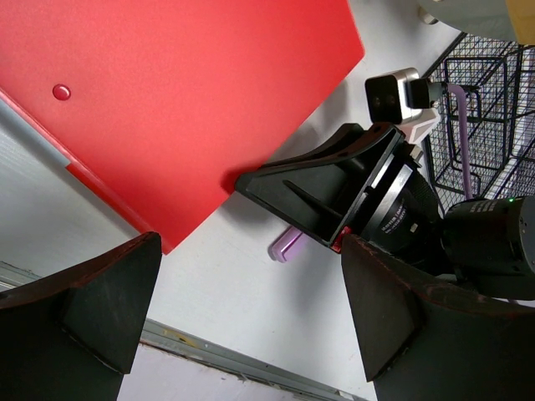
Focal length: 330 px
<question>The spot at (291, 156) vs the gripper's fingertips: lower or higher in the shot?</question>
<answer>Higher</answer>
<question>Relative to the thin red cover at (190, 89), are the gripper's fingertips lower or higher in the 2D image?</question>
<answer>Lower</answer>
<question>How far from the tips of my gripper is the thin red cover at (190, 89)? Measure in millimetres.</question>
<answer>Roughly 112 mm</answer>
